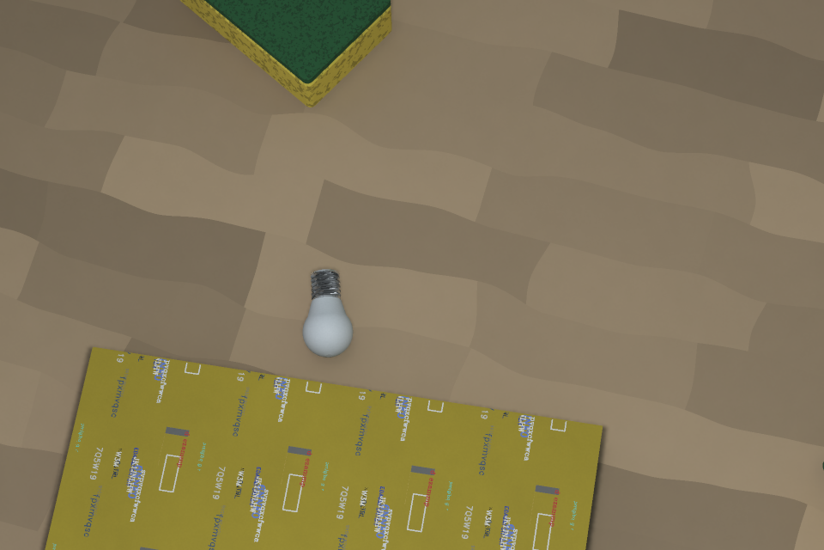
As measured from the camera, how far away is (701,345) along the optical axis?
0.99m

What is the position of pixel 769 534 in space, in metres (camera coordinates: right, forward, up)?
(0.161, 0.955, -0.117)

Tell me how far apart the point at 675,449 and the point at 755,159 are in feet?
0.50

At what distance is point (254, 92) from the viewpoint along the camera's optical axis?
104.0 centimetres

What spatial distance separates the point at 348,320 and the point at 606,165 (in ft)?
0.49

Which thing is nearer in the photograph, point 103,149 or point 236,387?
point 236,387

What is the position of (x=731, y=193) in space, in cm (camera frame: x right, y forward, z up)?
(15.4, 101.7, 3.9)

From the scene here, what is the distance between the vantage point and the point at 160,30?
1.05m

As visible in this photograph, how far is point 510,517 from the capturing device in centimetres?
93.3

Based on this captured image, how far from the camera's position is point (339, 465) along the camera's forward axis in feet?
3.09

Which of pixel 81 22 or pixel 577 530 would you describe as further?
pixel 81 22

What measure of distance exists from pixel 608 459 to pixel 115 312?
241 millimetres

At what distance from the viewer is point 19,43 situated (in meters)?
1.05

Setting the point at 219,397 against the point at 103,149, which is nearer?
the point at 219,397

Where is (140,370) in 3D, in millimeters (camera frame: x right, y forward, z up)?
(-123, 960, -43)

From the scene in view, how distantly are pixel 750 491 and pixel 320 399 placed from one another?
200 millimetres

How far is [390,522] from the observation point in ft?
3.06

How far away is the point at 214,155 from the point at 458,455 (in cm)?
20.0

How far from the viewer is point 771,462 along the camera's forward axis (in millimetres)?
968

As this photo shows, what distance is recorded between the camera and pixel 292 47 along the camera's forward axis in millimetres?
1012

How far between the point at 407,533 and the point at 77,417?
0.16m
